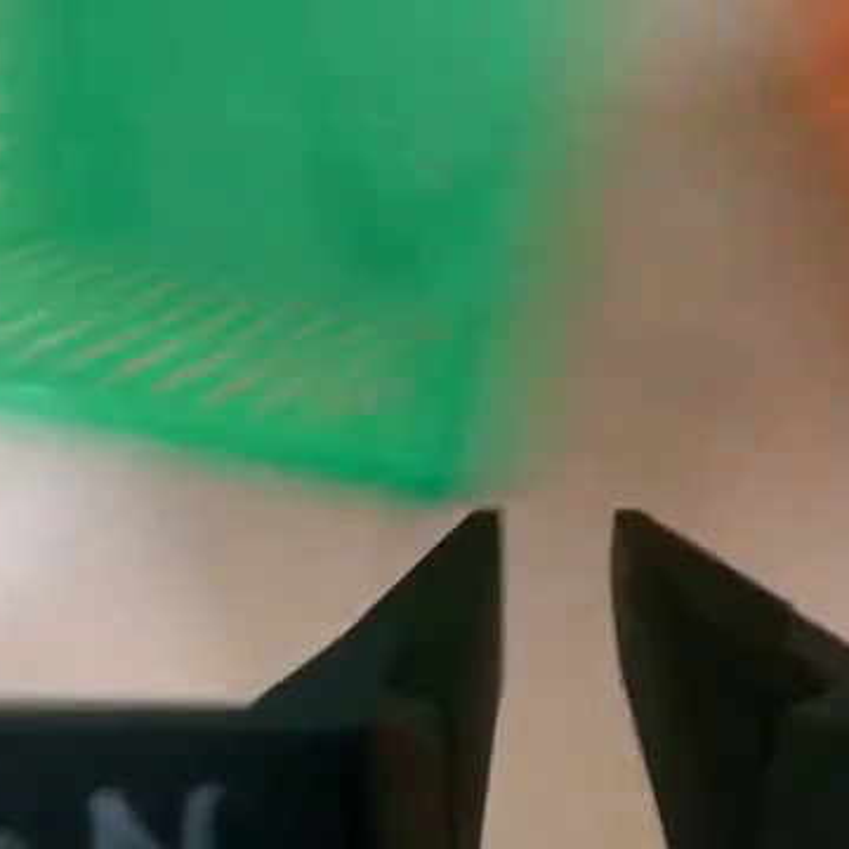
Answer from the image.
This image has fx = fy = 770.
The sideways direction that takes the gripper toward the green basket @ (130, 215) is left.
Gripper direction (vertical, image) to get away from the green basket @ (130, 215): down.
